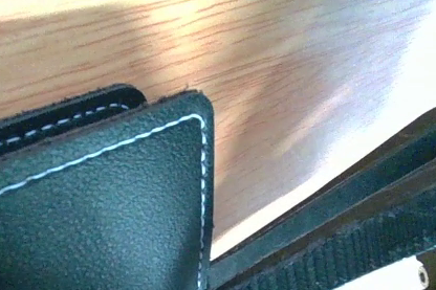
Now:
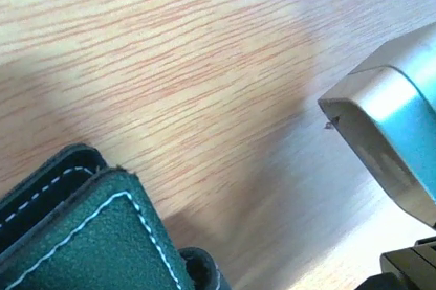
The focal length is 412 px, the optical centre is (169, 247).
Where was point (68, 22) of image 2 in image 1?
out of view
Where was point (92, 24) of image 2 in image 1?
out of view
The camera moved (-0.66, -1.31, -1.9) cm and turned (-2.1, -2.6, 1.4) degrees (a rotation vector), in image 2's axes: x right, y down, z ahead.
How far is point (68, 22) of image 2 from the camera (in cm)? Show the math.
Match in image 1: out of view, so can't triangulate
Depth by eye ~ 6.8 cm
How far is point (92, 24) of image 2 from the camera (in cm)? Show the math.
Match in image 1: out of view, so can't triangulate
Depth by eye ~ 7.1 cm
